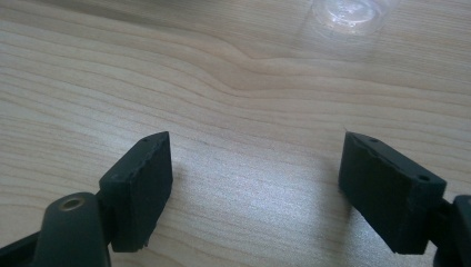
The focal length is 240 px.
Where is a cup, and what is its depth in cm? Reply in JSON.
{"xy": [350, 17], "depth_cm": 15.7}
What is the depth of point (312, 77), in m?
0.13
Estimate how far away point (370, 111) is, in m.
0.12
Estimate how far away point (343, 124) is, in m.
0.12
